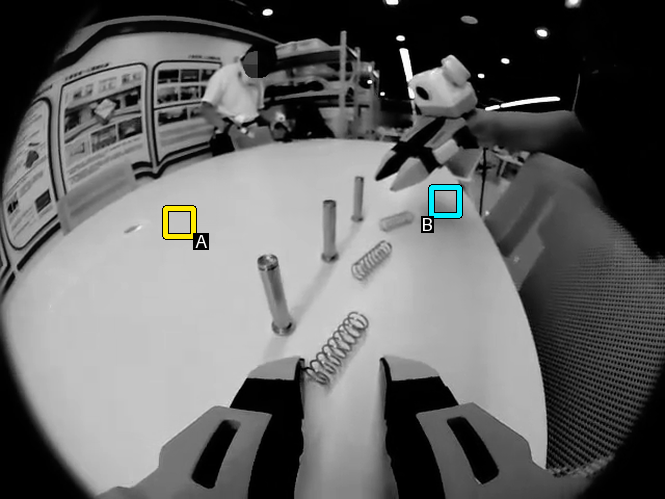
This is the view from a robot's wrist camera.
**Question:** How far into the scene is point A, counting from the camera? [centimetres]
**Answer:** 29.2 centimeters.

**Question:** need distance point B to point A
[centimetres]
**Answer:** 47.5 centimeters.

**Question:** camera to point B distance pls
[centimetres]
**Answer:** 37.8 centimeters.

